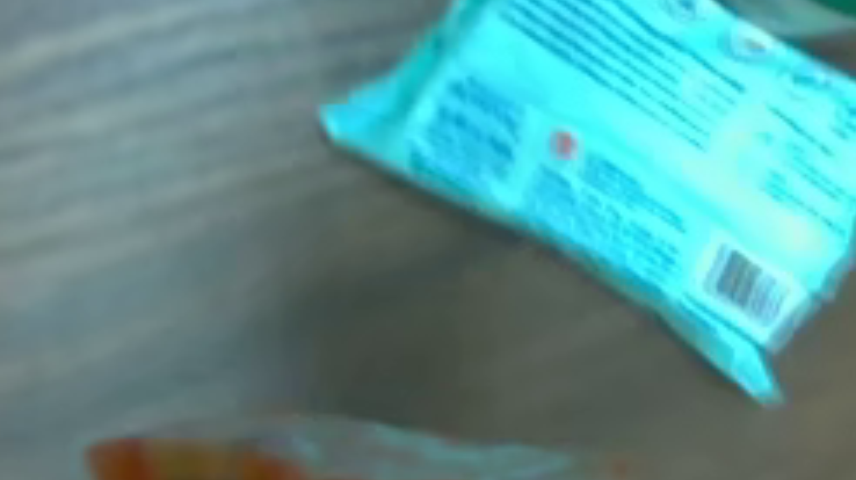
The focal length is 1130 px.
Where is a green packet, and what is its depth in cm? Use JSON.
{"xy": [593, 106], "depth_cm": 24.7}
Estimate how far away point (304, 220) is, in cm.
27.3
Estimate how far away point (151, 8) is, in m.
0.26
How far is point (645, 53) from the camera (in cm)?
24.5
